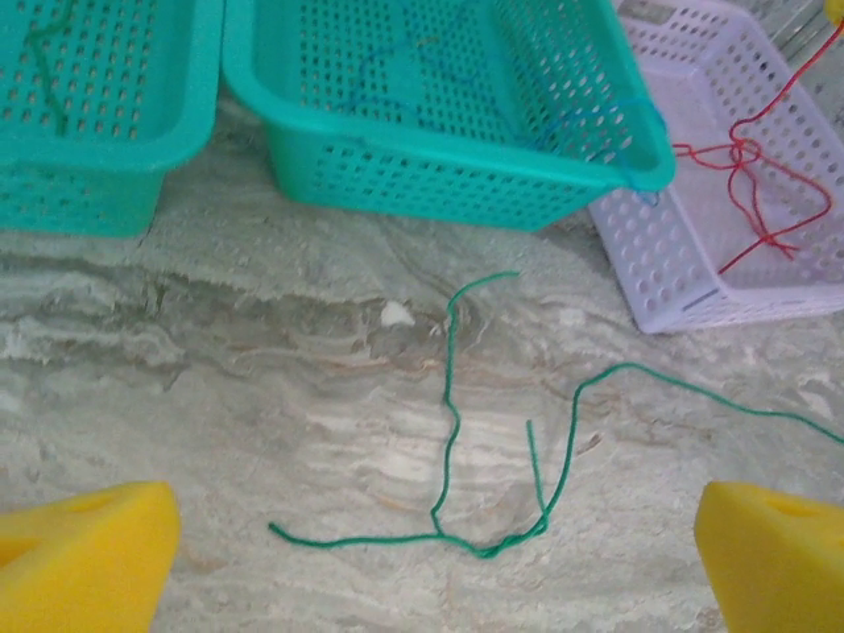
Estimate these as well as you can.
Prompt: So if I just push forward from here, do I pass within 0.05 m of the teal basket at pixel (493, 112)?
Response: nope

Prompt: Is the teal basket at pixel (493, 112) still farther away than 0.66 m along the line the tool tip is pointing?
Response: nope

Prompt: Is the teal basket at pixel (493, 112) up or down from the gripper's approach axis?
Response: up

